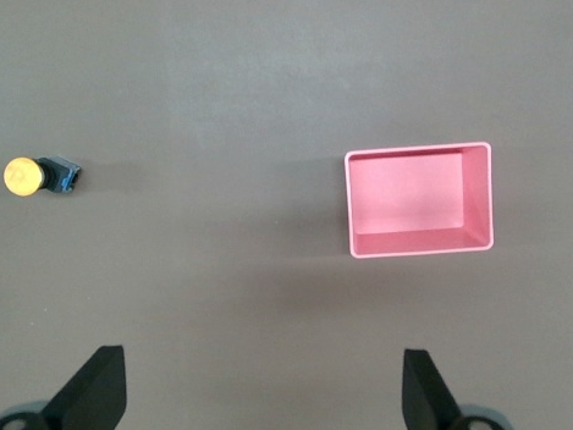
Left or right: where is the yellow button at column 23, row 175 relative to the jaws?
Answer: It's left for the yellow button at column 23, row 175.
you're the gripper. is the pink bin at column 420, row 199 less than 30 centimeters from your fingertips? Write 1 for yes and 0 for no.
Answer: 0
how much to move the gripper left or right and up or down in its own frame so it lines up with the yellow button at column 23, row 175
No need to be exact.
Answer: Move the gripper 27 centimeters to the left and 4 centimeters up.
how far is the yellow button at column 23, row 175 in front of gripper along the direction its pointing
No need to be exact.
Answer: Estimated 32 centimeters.
